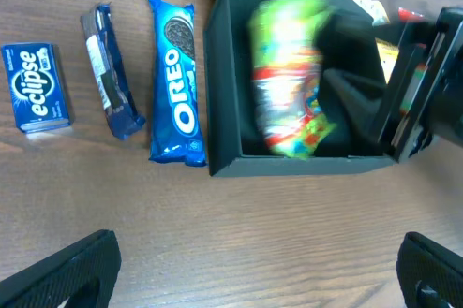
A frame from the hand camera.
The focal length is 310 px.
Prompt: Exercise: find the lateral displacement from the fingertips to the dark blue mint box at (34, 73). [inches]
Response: Left: 7.6 inches.

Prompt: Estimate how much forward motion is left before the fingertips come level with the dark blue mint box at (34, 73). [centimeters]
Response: 19.1 centimeters.

